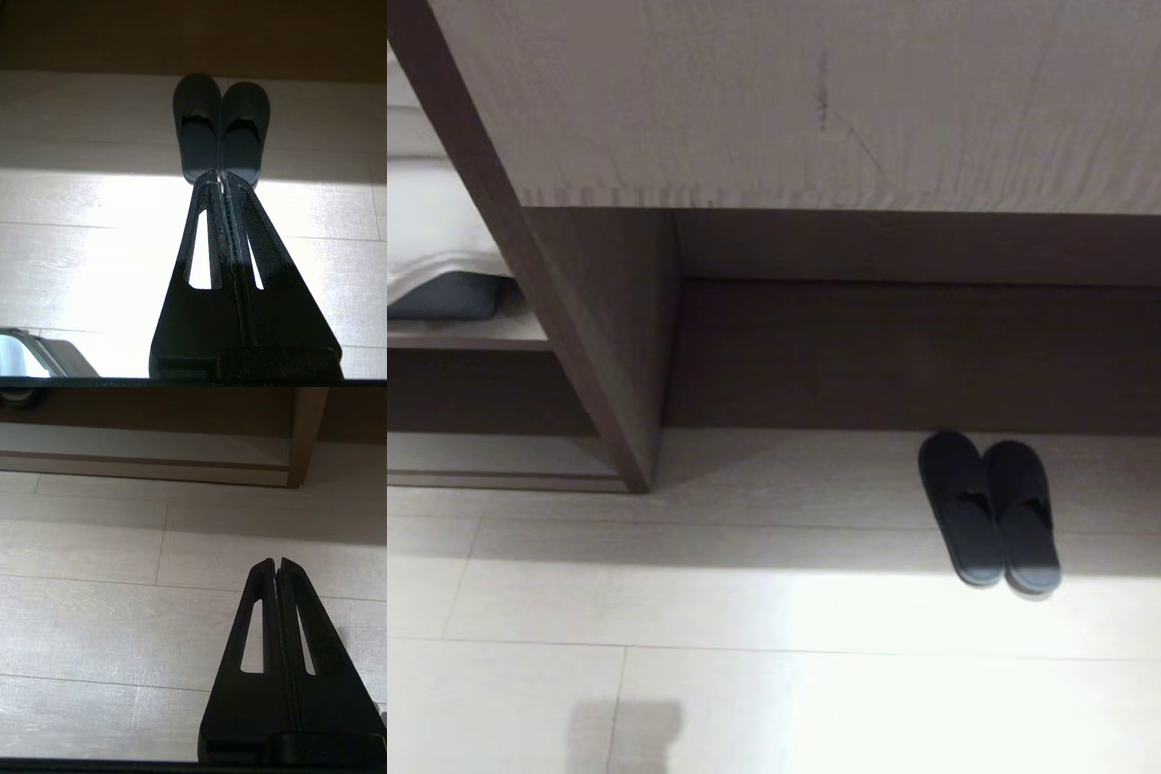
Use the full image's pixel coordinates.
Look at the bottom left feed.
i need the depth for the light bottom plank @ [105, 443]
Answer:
Its depth is about 77.9 cm.
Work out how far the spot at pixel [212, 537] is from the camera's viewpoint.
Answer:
75.7 cm.
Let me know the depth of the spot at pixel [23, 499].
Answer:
Maybe 85.4 cm.
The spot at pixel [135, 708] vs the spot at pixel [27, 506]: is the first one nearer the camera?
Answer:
yes
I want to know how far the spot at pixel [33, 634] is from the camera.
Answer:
I'd estimate 74.5 cm.
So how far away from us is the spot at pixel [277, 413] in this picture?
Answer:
About 74.4 cm.
